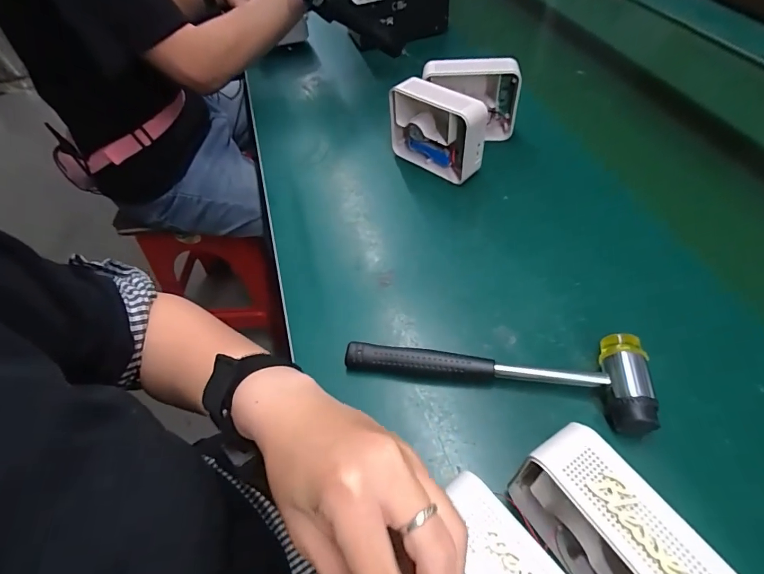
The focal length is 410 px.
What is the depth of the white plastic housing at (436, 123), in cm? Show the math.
Opposite edges: (438, 85), (439, 176)
Physical span ≈ 11.8 cm
Span in pixels = sqrt((439 - 438)^2 + (176 - 85)^2) = 91 px
Distance from the camera = focal length * physical span / span in pixels = 410 * 11.8 / 91 = 53.2 cm
